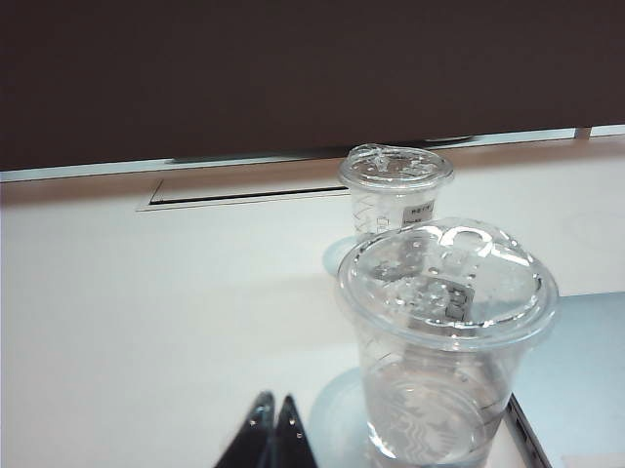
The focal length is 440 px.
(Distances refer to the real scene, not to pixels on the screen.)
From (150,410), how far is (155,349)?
0.199ft

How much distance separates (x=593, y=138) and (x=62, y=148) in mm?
861

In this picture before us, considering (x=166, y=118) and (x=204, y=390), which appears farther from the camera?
(x=166, y=118)

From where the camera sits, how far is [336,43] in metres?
0.618

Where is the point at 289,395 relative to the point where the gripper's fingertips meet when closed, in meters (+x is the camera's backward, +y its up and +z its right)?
(-0.210, -0.072, -0.012)

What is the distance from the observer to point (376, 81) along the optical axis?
2.139 ft

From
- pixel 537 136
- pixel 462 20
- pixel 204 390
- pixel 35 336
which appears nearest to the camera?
pixel 204 390

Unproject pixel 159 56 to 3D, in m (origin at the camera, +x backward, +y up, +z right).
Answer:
(-0.602, 0.243, -0.218)

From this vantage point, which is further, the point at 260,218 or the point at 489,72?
the point at 489,72

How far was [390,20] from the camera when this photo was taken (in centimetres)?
60.9

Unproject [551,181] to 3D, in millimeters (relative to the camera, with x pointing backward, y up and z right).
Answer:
(-612, 73, 316)

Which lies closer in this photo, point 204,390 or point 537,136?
point 204,390

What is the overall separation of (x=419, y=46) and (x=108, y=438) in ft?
1.955

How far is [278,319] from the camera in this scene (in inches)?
14.78

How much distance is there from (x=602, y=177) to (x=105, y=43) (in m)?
0.696

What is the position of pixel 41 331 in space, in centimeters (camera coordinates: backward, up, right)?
(-37.5, -8.2, -23.5)

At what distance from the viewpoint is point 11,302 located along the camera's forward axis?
16.27 inches

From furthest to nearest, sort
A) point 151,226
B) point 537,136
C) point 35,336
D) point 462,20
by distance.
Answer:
1. point 537,136
2. point 462,20
3. point 151,226
4. point 35,336

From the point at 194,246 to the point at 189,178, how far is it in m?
0.220

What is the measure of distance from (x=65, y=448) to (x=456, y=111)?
2.110 ft

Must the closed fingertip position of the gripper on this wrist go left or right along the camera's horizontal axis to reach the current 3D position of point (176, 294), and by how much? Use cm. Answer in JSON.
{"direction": "left", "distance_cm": 12.5}

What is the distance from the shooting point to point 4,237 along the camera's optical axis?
1.748 feet

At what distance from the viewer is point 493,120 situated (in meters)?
0.705

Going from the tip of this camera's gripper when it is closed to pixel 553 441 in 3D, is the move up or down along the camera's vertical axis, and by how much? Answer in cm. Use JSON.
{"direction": "down", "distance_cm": 7.4}

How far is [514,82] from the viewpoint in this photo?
2.213 feet

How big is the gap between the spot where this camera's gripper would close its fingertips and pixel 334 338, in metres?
0.261

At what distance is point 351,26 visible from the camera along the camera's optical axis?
0.608m
